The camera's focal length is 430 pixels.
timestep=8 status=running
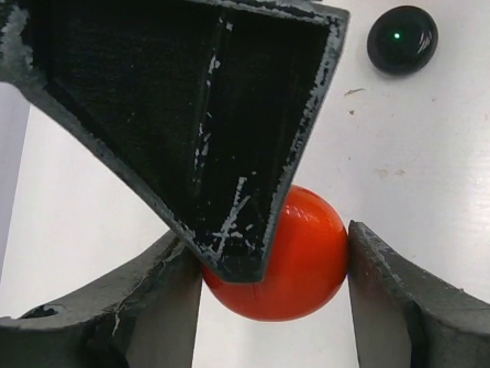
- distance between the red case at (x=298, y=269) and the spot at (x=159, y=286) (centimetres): 4.9
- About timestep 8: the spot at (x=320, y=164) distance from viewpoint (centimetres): 33.5
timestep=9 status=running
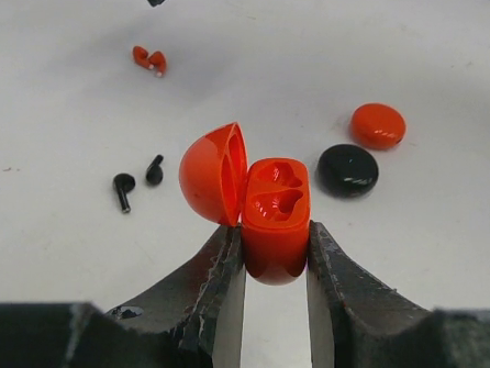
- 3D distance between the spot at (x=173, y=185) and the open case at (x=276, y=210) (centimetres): 21.9
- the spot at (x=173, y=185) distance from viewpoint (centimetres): 34.0
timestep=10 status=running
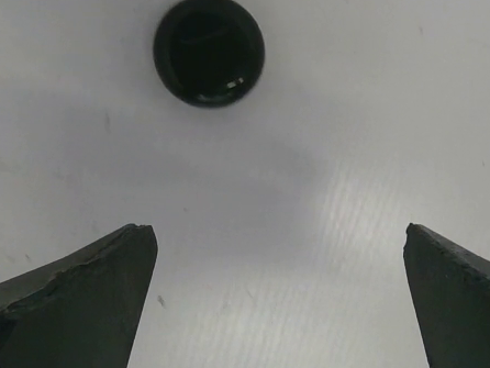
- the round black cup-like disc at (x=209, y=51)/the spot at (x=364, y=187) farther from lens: spot at (x=364, y=187)
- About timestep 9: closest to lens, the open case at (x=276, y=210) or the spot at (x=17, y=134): open case at (x=276, y=210)
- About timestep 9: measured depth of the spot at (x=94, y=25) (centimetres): 49.2
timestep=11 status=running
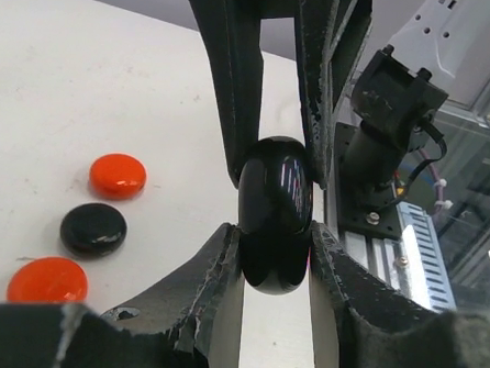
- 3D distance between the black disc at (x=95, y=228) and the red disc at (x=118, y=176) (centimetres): 6.3
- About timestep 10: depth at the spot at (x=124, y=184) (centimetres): 20.9
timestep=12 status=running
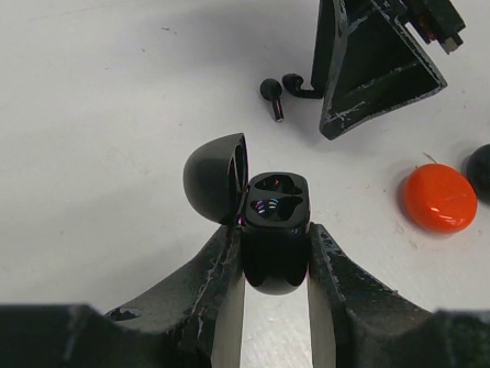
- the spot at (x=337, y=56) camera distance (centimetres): 22.7
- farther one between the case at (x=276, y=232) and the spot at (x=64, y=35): spot at (x=64, y=35)
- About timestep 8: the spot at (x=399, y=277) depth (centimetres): 9.3
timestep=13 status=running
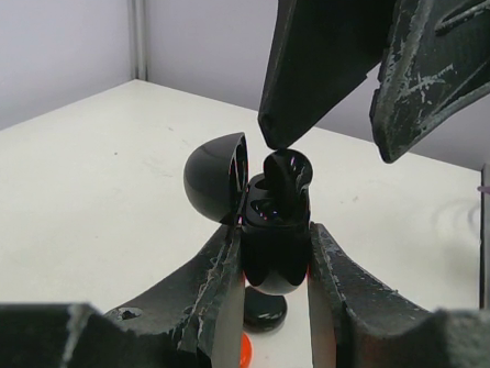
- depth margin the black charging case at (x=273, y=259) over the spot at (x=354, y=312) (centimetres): 4.9
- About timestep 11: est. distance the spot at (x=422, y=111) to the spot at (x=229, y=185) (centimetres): 20.4
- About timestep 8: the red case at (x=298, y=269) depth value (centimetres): 13.0
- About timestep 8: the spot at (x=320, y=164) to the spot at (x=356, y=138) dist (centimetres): 3.5
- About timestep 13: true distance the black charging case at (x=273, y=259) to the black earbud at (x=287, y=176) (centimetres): 2.4
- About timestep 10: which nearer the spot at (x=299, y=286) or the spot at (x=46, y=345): spot at (x=46, y=345)
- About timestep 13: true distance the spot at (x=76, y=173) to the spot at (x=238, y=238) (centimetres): 52.2
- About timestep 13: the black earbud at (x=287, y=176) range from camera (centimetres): 12.4
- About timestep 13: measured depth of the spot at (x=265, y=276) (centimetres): 12.7
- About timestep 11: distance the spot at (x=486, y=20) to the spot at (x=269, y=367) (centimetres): 35.2
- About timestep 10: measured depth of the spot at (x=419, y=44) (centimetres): 20.9
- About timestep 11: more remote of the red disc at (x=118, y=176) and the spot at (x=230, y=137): red disc at (x=118, y=176)
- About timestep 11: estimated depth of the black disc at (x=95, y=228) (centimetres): 34.0
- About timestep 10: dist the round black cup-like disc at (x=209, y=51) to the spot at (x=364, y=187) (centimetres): 10.1
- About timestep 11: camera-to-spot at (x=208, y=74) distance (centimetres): 60.3
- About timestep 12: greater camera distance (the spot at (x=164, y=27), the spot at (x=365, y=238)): spot at (x=164, y=27)
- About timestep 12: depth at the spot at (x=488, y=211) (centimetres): 29.2
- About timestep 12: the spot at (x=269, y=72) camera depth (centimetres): 31.7
